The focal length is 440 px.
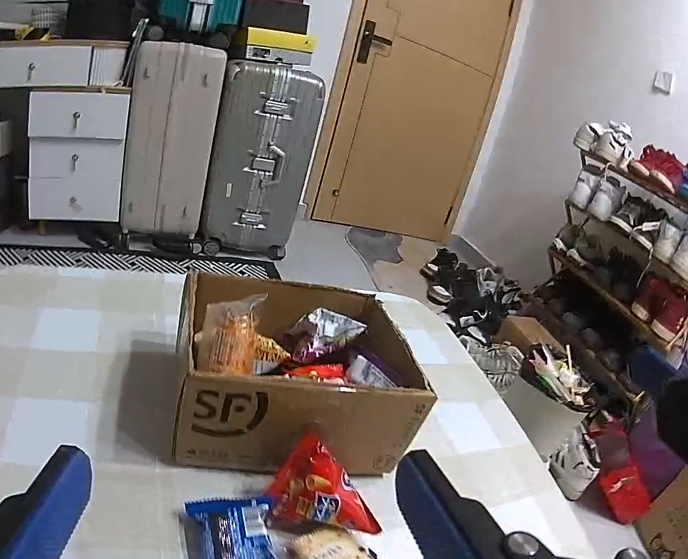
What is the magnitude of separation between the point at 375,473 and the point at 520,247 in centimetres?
259.1

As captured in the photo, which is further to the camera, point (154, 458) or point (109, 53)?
point (109, 53)

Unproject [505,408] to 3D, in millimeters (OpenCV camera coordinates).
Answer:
(271, 197, 659)

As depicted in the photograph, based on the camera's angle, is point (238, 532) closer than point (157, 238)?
Yes

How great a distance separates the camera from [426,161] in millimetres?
2983

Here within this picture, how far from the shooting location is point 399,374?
1.562 feet

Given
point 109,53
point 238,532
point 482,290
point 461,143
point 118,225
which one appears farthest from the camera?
point 461,143

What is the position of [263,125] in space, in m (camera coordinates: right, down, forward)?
(-0.320, -0.668, 1.786)

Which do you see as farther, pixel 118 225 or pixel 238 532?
pixel 118 225

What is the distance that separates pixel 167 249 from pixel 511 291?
73.91 inches

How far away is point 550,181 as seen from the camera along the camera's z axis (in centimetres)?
255.1

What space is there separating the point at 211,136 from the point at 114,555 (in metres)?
1.746

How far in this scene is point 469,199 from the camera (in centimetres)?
324.8

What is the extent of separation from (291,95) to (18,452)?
5.715ft

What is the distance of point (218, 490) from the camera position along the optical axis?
0.372 m

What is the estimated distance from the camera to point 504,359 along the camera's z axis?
67.80 inches

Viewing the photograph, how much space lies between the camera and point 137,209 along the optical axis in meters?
1.800

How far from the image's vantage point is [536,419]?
1255 mm

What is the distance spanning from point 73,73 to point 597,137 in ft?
7.911

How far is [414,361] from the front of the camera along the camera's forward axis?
45.6 cm

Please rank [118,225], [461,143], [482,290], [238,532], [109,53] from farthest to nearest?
[461,143] → [482,290] → [118,225] → [109,53] → [238,532]

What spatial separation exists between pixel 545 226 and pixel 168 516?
2725 mm

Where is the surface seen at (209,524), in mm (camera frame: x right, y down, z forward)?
(-106, 204, 311)
